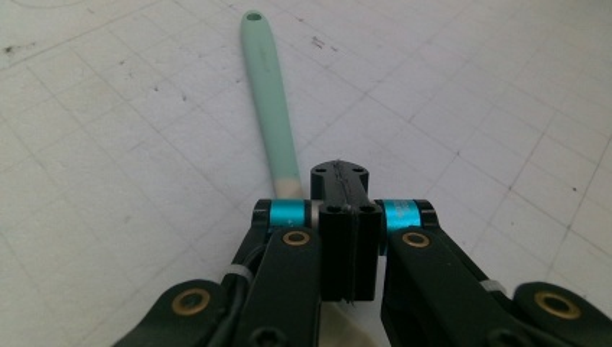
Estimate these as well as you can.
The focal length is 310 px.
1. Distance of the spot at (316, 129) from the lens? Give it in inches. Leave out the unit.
5.2
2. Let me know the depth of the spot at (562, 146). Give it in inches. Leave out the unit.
5.4
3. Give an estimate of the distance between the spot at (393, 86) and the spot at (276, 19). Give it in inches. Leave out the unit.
3.0
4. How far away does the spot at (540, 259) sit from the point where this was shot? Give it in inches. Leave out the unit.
4.3
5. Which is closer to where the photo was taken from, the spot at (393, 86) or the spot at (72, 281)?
spot at (72, 281)
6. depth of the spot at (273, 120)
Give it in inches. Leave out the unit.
5.1
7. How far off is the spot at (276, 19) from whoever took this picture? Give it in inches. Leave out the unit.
6.8
